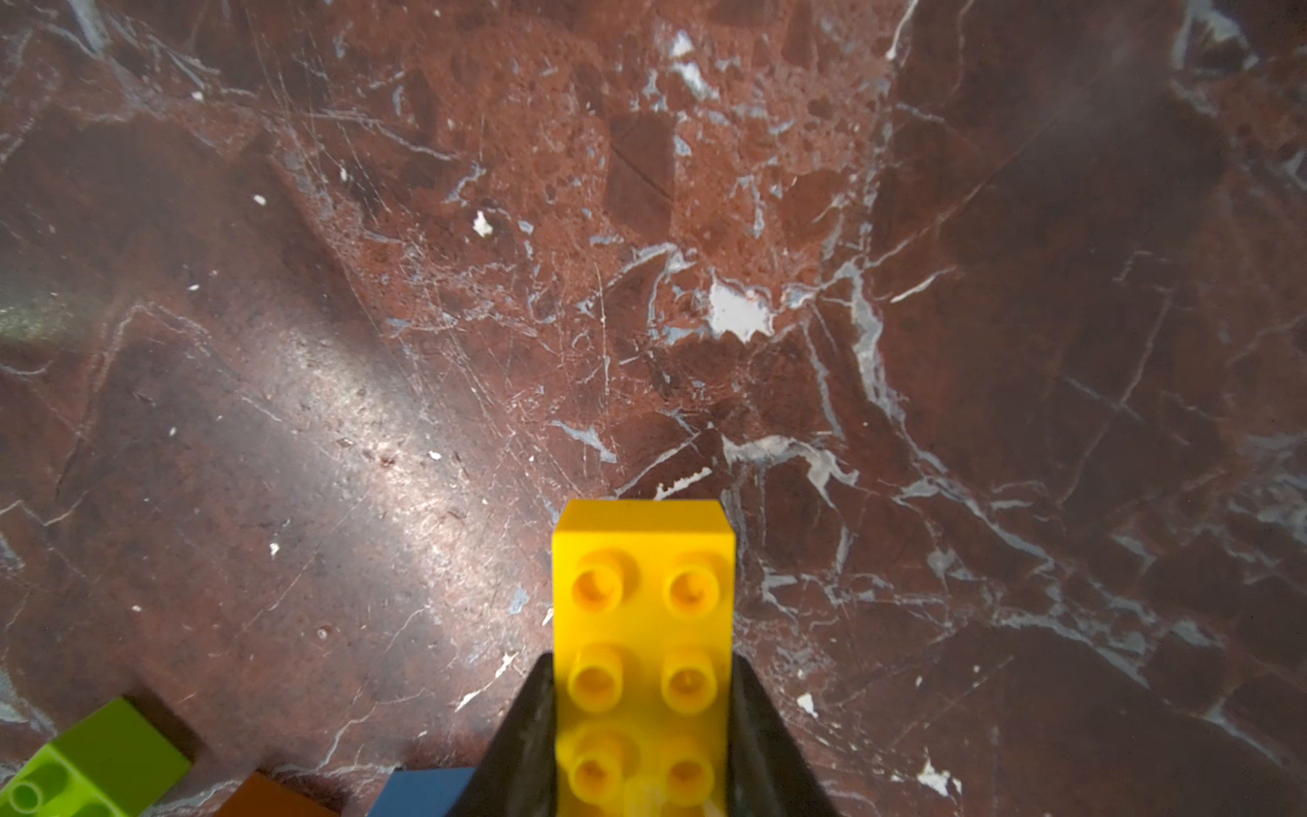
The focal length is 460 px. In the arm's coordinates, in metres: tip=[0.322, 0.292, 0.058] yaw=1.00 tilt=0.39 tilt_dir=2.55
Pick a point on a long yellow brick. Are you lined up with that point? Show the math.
Long yellow brick: pixel (642, 587)
Where the gripper would land: (642, 673)
Gap right in the image ≈ 0.000 m
Gap up in the image ≈ 0.022 m
Image right, in the arm's axes = (cos(yaw), sin(yaw)) = (cos(1.00), sin(1.00)) = (0.540, 0.841)
Image up, in the arm's axes = (-sin(yaw), cos(yaw)) = (-0.841, 0.540)
Move = gap right * image right + gap up * image up = 0.000 * (0.540, 0.841) + 0.022 * (-0.841, 0.540) = (-0.019, 0.012) m
New position = tip + move = (0.322, 0.292) + (-0.019, 0.012) = (0.303, 0.304) m
Distance to move = sqrt((-0.019)^2 + 0.012^2) = 0.022 m
Lined up (within 0.02 m)? 0.022 >= 0.02, so no
